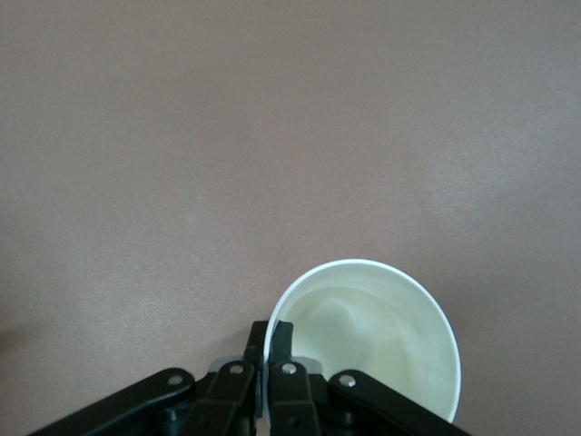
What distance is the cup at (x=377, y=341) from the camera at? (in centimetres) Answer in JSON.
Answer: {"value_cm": 18.5}
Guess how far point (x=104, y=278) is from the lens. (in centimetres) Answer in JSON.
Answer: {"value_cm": 21.6}
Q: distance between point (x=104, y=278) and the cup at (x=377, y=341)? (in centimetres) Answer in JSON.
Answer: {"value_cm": 16.6}
